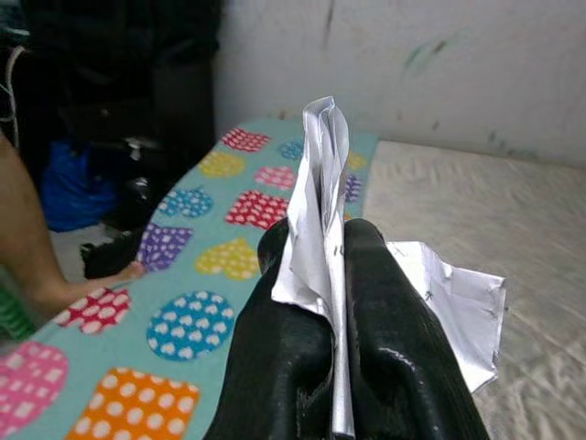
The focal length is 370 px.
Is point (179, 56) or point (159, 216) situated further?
point (179, 56)

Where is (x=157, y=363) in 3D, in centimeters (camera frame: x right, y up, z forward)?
(-19.1, -20.8, 53.4)

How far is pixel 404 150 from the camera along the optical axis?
1192 millimetres

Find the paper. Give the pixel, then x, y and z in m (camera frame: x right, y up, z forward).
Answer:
(320, 183), at (0.007, 0.008, 0.087)

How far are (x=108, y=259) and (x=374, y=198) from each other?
67.0 cm

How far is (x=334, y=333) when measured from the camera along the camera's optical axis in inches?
2.51

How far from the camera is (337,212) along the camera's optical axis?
3.35 inches

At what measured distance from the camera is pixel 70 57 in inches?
38.13

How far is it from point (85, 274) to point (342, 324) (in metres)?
1.007

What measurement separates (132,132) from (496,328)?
3.702 feet

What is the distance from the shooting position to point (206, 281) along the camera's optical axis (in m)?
0.671

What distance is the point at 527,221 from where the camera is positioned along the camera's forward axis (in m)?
0.891

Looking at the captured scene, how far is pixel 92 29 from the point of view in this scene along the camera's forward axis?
3.002 feet

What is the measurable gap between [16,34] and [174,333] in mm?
1040

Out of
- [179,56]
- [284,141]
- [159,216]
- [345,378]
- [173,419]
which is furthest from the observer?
[284,141]

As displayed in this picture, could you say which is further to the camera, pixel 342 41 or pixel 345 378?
pixel 342 41

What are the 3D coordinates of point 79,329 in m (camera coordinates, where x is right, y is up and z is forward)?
(-0.324, -0.171, 0.571)

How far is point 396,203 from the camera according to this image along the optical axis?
927mm
